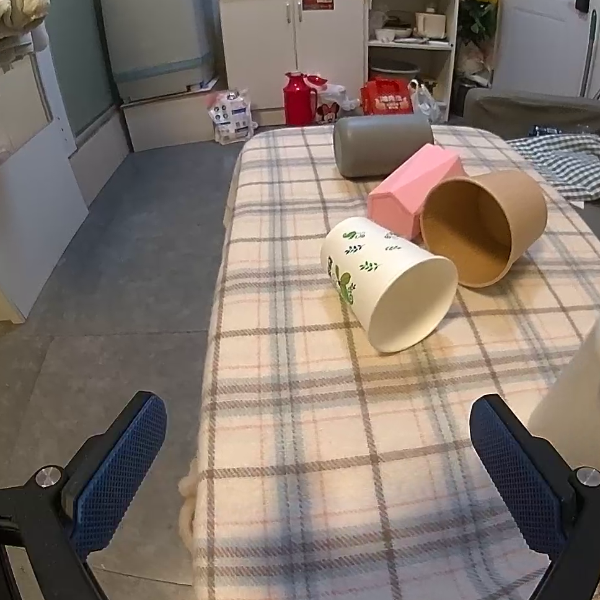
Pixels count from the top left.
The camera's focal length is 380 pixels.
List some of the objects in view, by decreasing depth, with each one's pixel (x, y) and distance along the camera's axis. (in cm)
red thermos: [300, 98]; 146.1 cm
gray cylindrical container: [372, 145]; 37.5 cm
brown paper cup: [483, 224]; 32.9 cm
pink box: [396, 204]; 30.4 cm
white paper cup: [399, 291]; 22.0 cm

